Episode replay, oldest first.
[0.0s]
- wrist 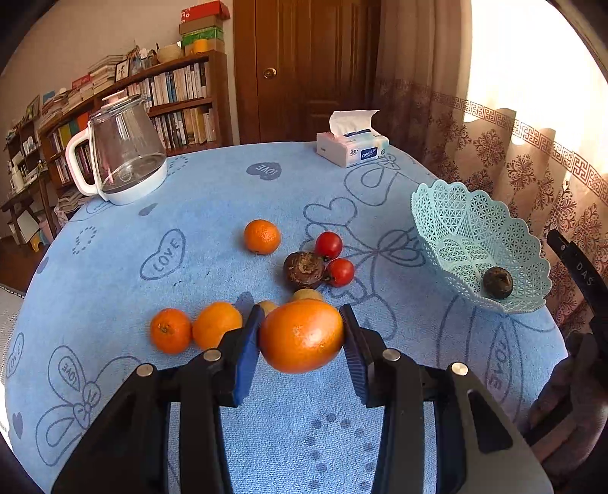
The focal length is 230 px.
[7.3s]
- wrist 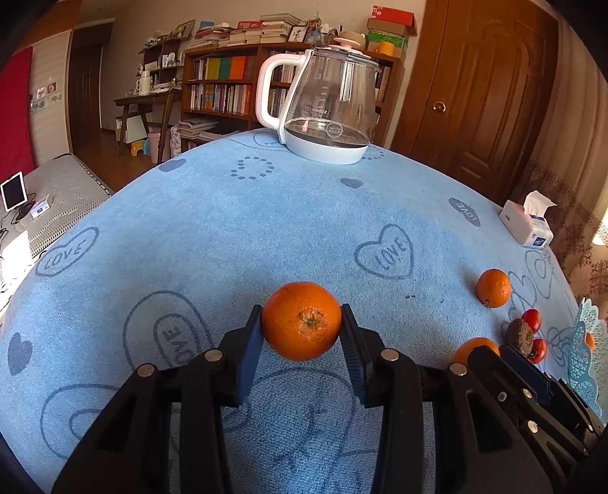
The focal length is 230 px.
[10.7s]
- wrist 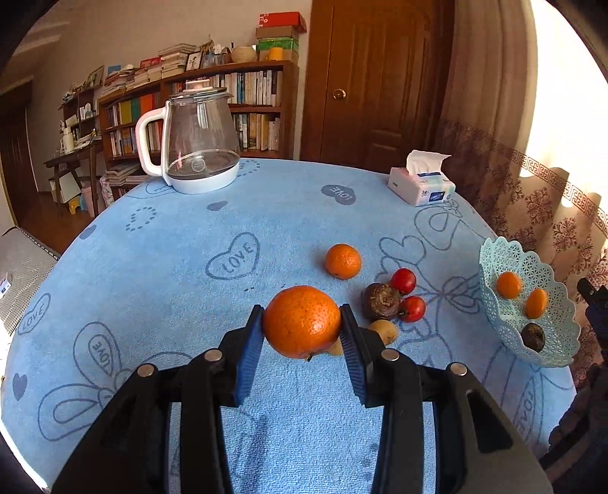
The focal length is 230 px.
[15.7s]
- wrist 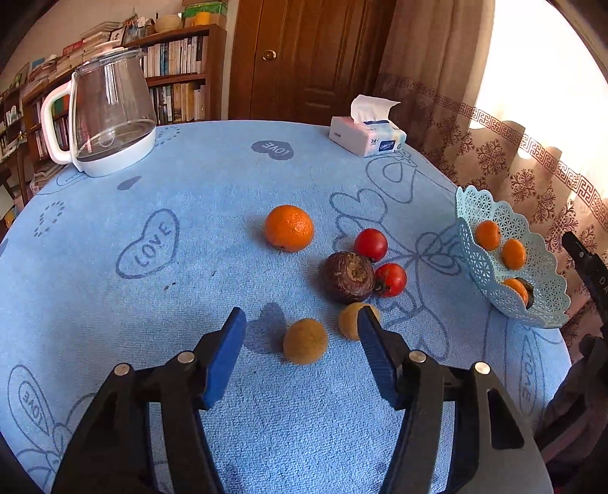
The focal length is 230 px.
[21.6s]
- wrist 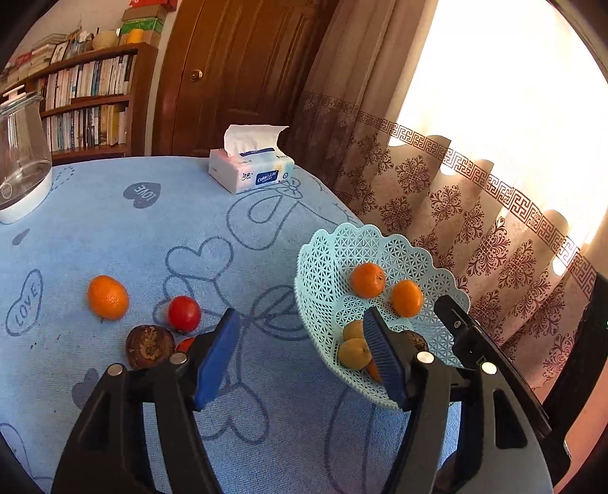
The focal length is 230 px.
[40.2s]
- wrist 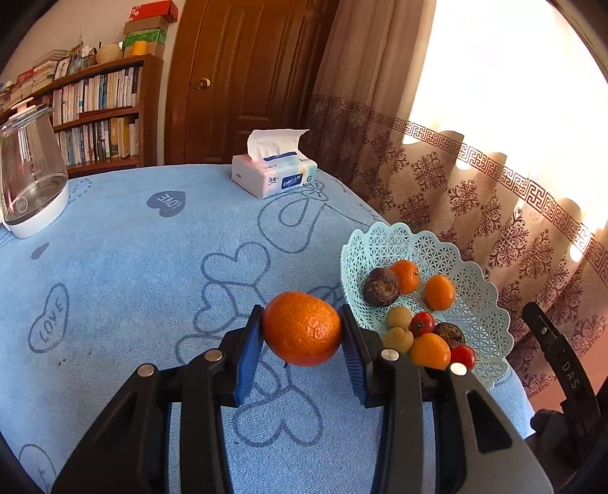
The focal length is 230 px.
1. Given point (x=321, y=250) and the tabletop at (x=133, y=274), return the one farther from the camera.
Point (x=321, y=250) is the farther one.
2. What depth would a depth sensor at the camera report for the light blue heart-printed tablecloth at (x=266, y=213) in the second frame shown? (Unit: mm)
219 millimetres, roughly.
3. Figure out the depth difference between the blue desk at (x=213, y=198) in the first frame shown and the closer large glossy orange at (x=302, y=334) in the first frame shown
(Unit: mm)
The blue desk at (x=213, y=198) in the first frame shown is 242 millimetres farther back.
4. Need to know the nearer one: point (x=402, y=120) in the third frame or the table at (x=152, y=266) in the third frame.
The table at (x=152, y=266) in the third frame is closest.
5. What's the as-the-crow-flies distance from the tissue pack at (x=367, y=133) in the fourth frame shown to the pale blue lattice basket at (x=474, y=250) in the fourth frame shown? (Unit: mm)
~259 millimetres
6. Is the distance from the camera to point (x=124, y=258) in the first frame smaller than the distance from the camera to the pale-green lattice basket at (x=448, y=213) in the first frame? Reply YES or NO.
YES
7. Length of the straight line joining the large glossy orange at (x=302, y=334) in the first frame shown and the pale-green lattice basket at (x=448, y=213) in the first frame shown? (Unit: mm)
I get 302 millimetres.
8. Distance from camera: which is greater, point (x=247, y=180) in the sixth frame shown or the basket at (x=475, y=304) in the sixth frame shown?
Point (x=247, y=180) in the sixth frame shown is the more distant one.
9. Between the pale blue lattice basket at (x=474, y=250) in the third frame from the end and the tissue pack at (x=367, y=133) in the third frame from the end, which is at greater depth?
The tissue pack is further.
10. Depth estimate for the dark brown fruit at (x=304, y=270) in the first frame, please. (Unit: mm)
215 millimetres or so.
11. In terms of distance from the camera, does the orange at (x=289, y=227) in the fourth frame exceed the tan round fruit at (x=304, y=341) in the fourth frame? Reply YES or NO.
YES
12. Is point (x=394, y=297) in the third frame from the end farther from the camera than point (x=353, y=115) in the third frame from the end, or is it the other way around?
Point (x=353, y=115) in the third frame from the end.
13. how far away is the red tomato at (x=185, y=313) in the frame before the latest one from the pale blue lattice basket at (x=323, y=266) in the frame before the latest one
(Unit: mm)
Looks like 146 millimetres.
